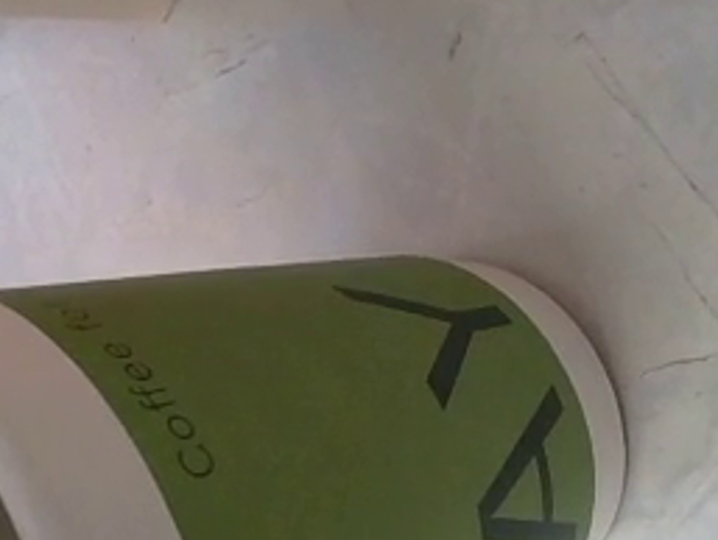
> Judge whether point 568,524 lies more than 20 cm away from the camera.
No.
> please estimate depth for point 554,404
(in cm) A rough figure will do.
16
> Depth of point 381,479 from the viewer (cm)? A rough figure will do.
12
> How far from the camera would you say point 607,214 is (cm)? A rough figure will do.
18
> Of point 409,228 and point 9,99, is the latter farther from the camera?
Yes.
